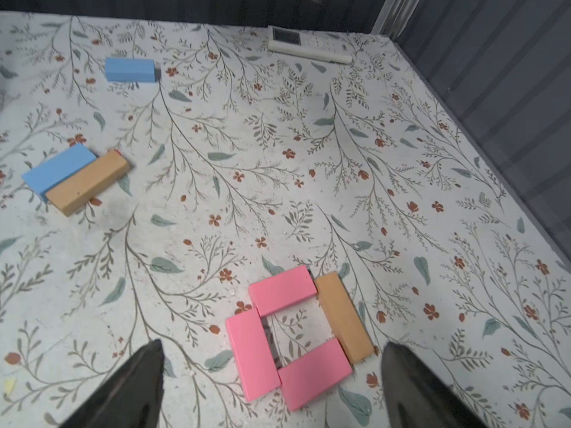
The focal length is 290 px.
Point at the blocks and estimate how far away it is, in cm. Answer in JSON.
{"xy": [282, 298], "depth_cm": 27.1}
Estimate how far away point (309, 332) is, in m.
0.276
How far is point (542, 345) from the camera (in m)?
0.320
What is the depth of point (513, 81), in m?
0.481
